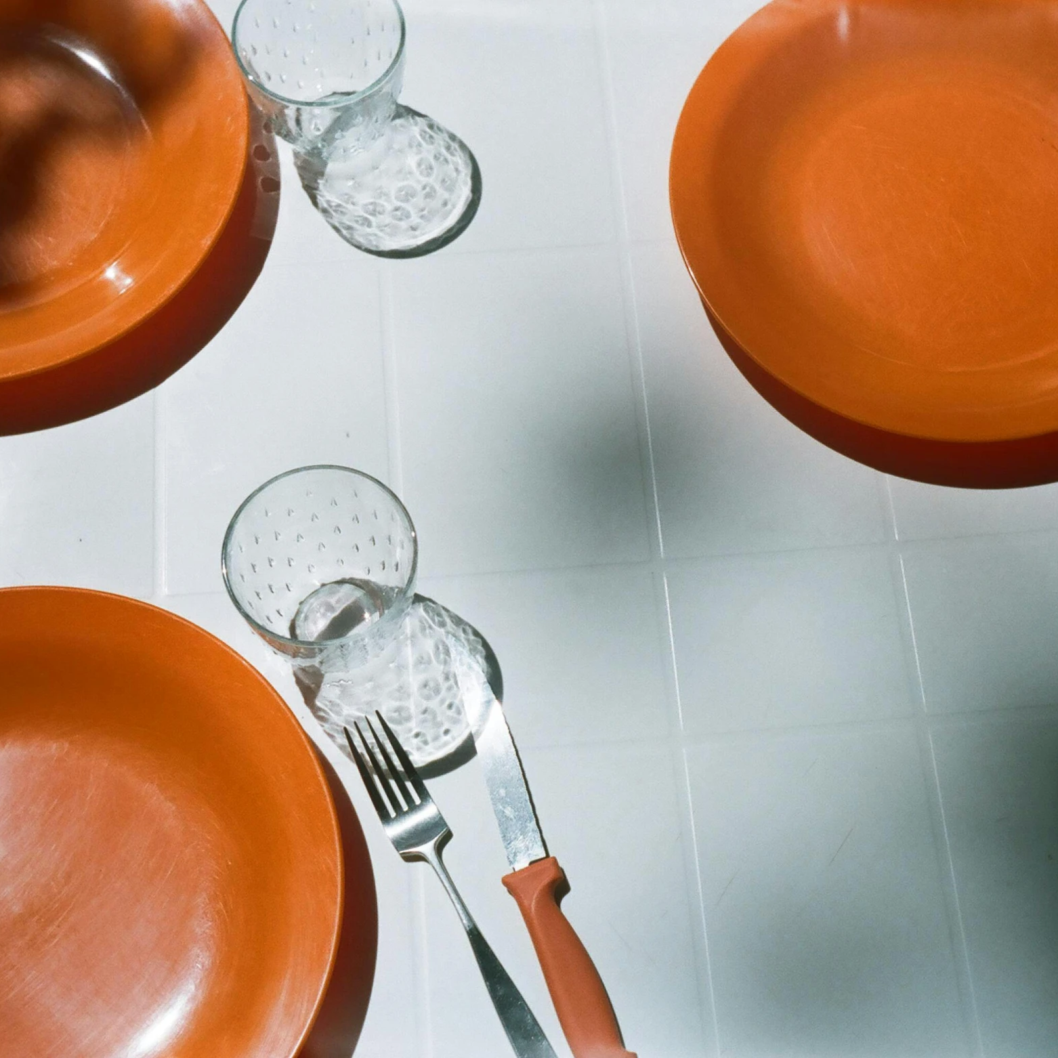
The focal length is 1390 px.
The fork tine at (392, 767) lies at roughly 621 mm from the camera.
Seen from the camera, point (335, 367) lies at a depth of 700 mm.
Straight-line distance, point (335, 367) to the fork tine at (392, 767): 209 mm.
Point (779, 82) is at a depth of 704 mm.
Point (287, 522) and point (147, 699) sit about 102 mm from each other.
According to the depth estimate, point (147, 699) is 624 mm from the camera.
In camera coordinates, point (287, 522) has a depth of 653 mm.
